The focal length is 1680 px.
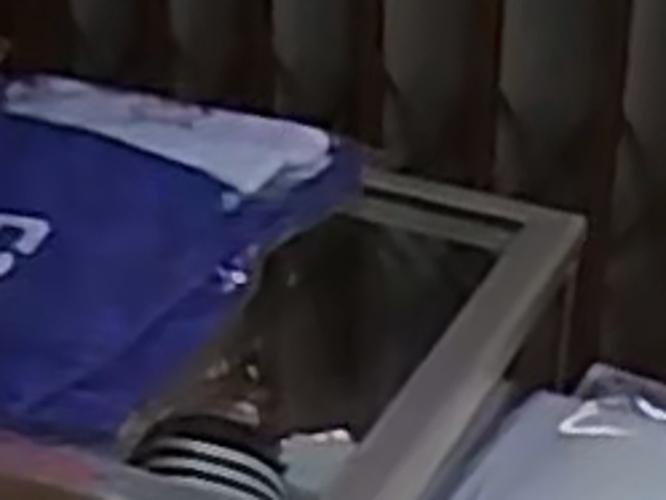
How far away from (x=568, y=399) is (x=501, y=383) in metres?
0.056

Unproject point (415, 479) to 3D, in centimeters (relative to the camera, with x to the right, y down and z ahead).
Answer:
(4.1, 11.4, 83.4)

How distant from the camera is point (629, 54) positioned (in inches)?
70.55

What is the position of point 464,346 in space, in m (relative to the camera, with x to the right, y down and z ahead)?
(0.069, 0.051, 0.890)

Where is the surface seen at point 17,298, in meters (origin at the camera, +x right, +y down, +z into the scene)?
(-0.168, 0.026, 0.891)

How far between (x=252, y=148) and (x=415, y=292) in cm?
39.7

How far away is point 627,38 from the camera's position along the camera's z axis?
178.6cm

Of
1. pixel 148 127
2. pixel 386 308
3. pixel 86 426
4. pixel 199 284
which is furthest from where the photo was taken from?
pixel 386 308

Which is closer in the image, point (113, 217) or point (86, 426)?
point (86, 426)

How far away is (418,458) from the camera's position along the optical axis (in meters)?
0.832

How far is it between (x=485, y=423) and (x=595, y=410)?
3.10 inches

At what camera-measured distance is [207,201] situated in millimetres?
981

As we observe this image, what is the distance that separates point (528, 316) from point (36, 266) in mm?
273

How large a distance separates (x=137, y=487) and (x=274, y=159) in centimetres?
25.3

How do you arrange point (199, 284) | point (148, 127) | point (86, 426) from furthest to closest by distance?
point (148, 127) → point (199, 284) → point (86, 426)

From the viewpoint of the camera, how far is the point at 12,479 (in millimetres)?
802

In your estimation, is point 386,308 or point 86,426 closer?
point 86,426

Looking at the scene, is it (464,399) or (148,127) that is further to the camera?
(148,127)

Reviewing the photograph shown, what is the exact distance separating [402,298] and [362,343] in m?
0.094

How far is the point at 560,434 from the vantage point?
0.944m

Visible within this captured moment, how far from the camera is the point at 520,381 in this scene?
37.98 inches

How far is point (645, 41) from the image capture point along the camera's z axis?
180.7cm

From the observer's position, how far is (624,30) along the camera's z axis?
1.783m
